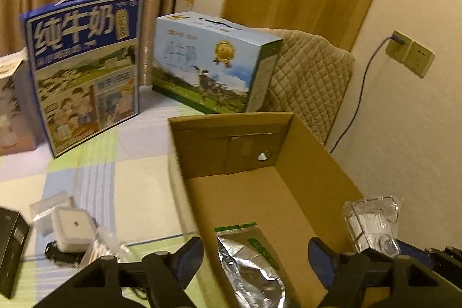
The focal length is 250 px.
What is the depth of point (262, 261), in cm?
30.1
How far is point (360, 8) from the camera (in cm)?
63.7
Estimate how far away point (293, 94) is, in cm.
75.3
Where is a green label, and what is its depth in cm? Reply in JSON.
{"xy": [253, 241], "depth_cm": 33.0}
